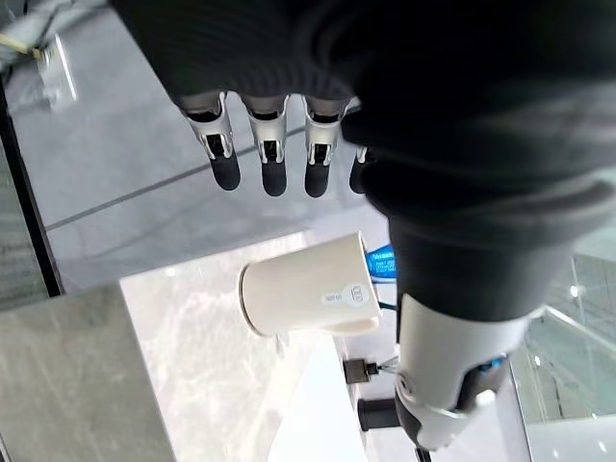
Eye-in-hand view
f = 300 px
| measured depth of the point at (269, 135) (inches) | 6 |
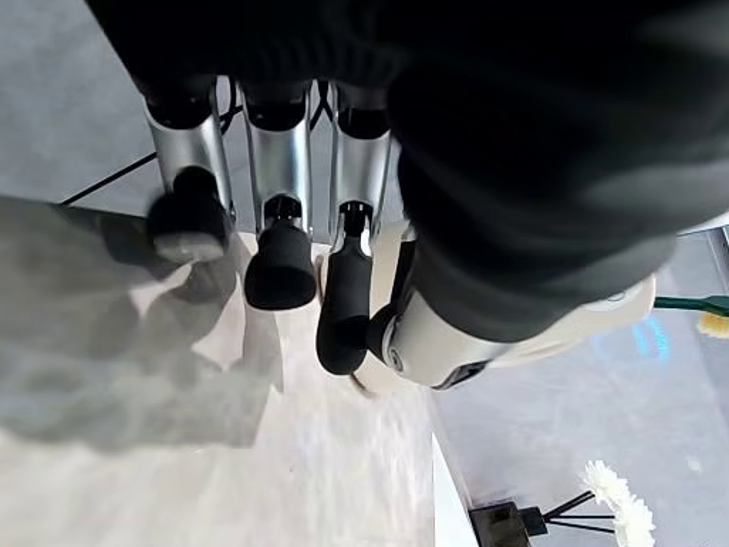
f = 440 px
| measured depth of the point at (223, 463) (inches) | 4 |
